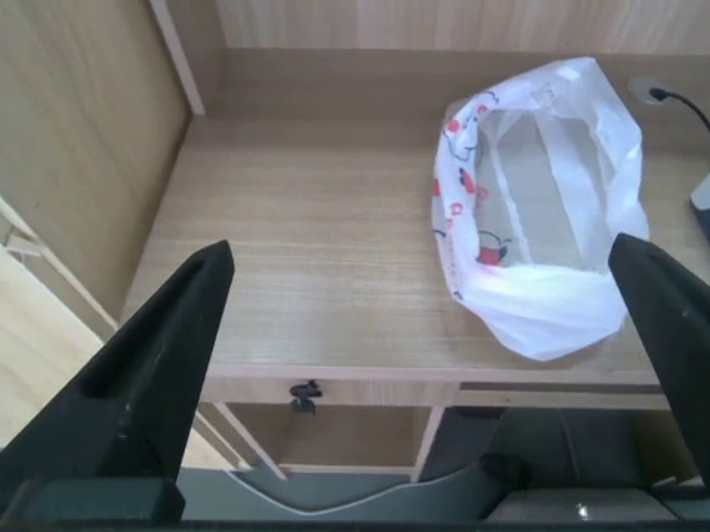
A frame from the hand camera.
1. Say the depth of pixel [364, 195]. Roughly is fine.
53cm
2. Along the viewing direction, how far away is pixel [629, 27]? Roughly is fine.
65cm
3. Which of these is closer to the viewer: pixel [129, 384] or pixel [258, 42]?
Pixel [129, 384]
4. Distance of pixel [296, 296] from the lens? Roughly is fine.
46cm
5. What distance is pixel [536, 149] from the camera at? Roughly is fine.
57cm
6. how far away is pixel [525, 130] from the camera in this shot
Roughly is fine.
58cm
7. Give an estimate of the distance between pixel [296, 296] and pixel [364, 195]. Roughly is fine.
14cm
